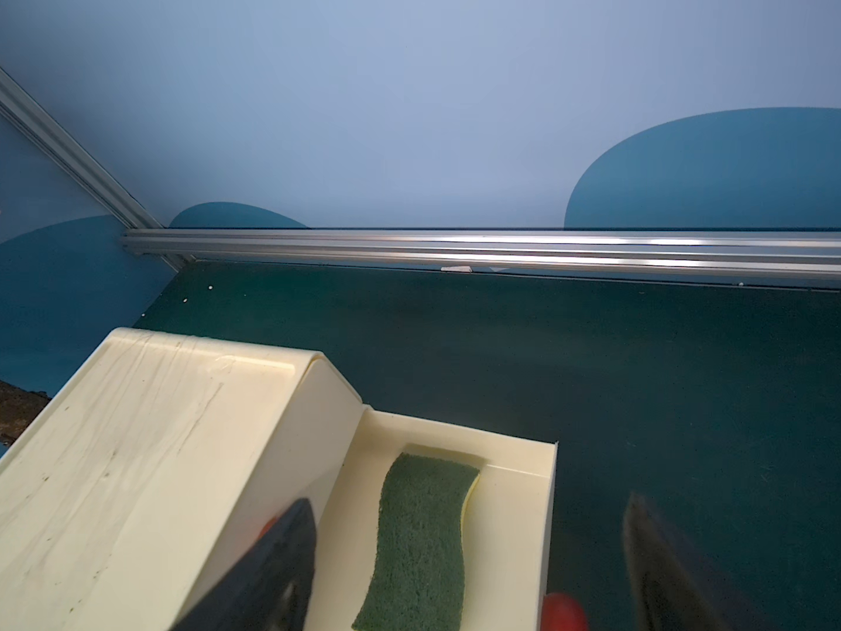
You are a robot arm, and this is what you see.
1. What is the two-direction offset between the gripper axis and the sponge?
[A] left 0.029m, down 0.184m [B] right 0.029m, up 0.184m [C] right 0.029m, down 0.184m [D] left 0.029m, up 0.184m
A
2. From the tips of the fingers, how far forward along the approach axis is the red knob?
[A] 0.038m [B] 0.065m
B
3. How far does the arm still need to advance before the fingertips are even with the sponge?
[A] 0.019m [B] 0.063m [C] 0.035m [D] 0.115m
D
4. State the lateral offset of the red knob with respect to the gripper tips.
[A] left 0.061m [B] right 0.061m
B
